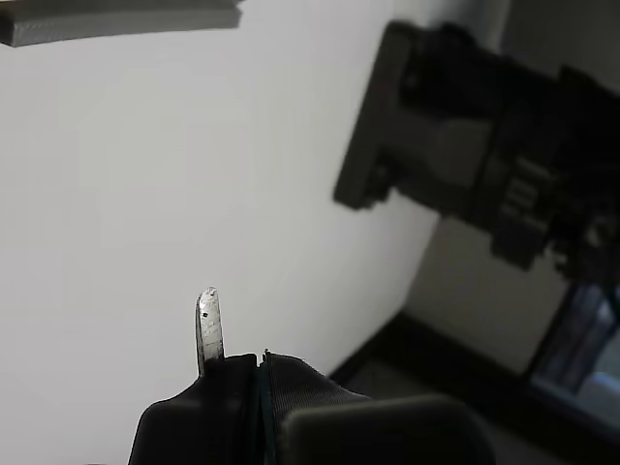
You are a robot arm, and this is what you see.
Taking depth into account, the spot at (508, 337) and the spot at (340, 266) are 46.2 cm apart.
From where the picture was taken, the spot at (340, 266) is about 62.7 cm away.
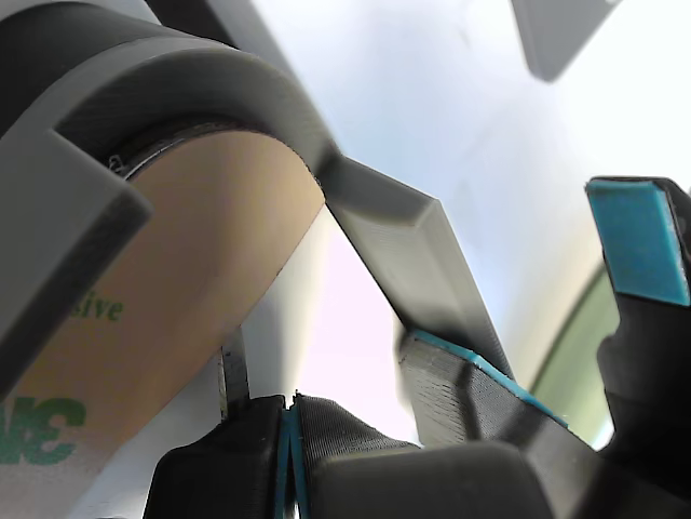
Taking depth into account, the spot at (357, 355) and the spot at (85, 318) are 6.8 cm apart.
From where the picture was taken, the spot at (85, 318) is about 9.2 cm away.
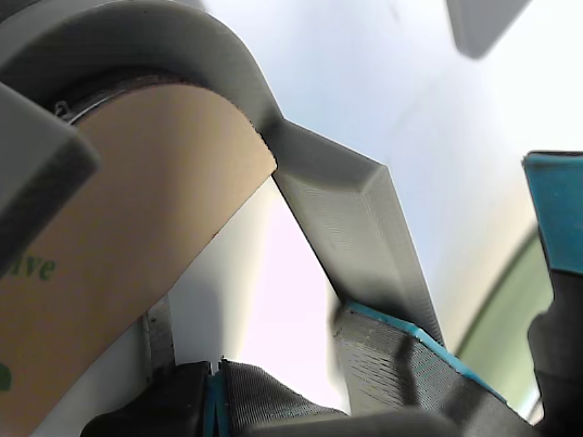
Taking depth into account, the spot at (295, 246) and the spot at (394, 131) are 21.1 cm apart.
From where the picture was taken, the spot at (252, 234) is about 12.3 cm away.
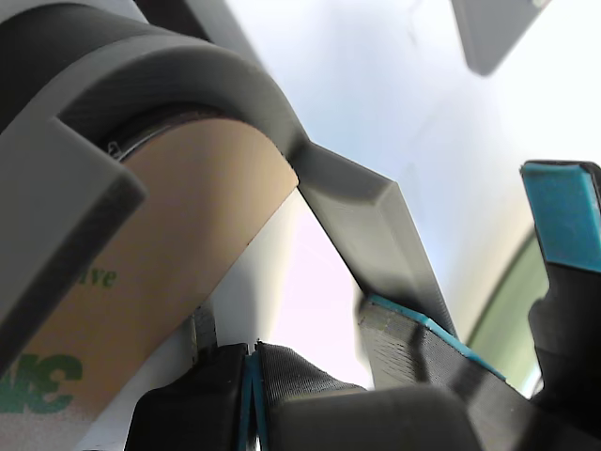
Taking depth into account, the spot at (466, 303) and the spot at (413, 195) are 16.4 cm apart.
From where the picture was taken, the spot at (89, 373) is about 10.0 cm away.
